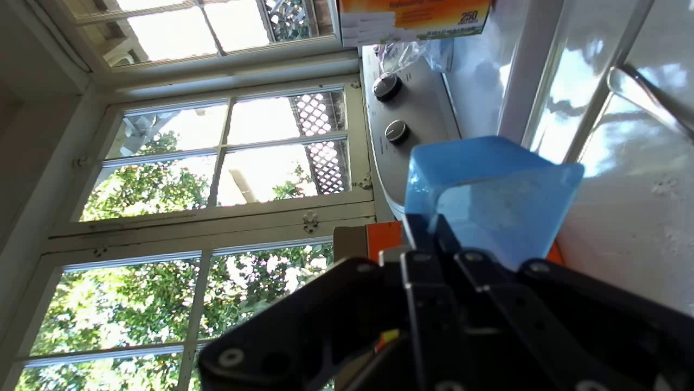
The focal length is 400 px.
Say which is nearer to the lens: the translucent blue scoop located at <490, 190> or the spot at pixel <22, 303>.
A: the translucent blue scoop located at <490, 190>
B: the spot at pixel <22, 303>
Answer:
A: the translucent blue scoop located at <490, 190>
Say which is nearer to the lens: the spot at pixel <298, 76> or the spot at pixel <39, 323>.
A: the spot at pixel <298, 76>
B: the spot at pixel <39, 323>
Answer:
B: the spot at pixel <39, 323>
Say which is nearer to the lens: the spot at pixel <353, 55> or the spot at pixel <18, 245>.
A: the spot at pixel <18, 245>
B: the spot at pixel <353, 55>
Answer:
A: the spot at pixel <18, 245>
